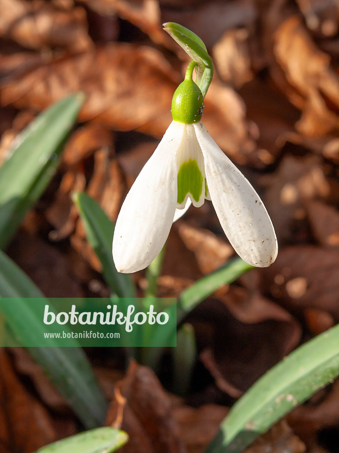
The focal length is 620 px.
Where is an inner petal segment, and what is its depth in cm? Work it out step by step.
Location: (190, 170)
Edges: (189, 124), (195, 206)
Span in pixels = √((195 - 189)² + (206 - 124)²) = 82 px
True span ≈ 1.1 cm
Distance = focal length × true span / span in pixels = 620 × 1.1 / 82 = 8.3 cm
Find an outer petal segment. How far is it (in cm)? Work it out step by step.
Location: (149, 207)
Edges: (126, 272), (177, 123)
Span in pixels = √((177 - 126)² + (272 - 123)²) = 157 px
True span ≈ 2.0 cm
Distance = focal length × true span / span in pixels = 620 × 2.0 / 157 = 7.9 cm
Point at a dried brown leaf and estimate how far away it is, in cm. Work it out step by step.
Location: (242, 338)
Edges: (186, 321), (297, 342)
Span in pixels = √((297 - 186)² + (342 - 321)²) = 113 px
True span ≈ 2.4 cm
Distance = focal length × true span / span in pixels = 620 × 2.4 / 113 = 13.2 cm
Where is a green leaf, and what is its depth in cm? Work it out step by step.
Location: (102, 243)
Edges: (80, 192), (125, 296)
Span in pixels = √((125 - 80)² + (296 - 192)²) = 113 px
True span ≈ 2.1 cm
Distance = focal length × true span / span in pixels = 620 × 2.1 / 113 = 11.5 cm
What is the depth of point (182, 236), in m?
0.15
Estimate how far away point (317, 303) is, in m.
0.14
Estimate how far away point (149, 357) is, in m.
0.12
